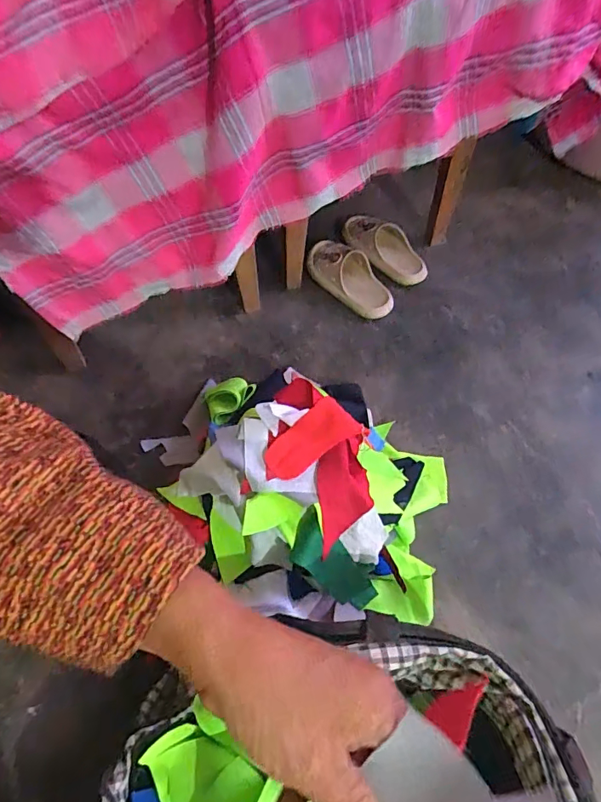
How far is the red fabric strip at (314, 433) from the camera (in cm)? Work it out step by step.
Edge pixels: (268, 479), (344, 410)
True size parallel to the image plane ≈ 13.3 cm
Size in the image = √((344 − 268)² + (479 − 410)²) = 103 px
Focal length ≈ 480 px
Depth = focal length × true size / size in the image = 480 × 13.3 / 103 = 62.0 cm
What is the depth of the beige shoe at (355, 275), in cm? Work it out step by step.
Edge pixels: (311, 247), (392, 310)
True size parallel to the image plane ≈ 20.8 cm
Size in the image = √((392 − 311)² + (310 − 247)²) = 103 px
Depth = focal length × true size / size in the image = 480 × 20.8 / 103 = 96.9 cm
